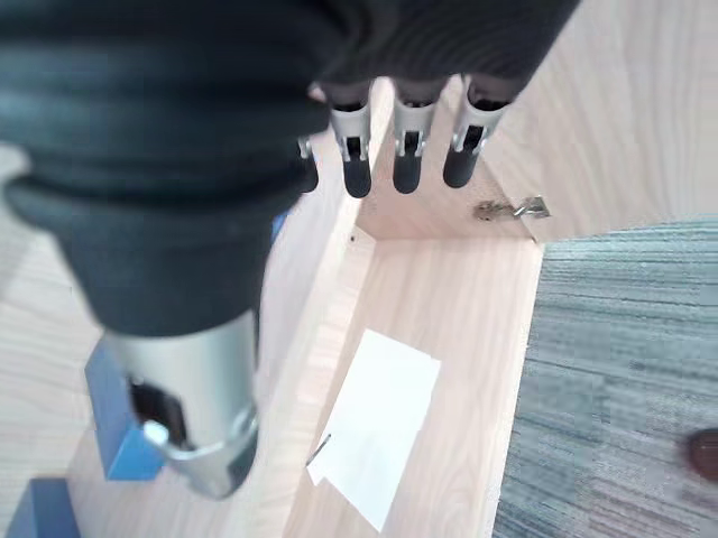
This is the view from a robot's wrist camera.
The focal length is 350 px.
measured depth of the surface at x=168, y=448	7.2cm.
the surface at x=416, y=306 farther than the surface at x=459, y=481 by	12.8cm.
depth at the surface at x=500, y=105	10.9cm.
the surface at x=368, y=294 depth value	58.2cm.
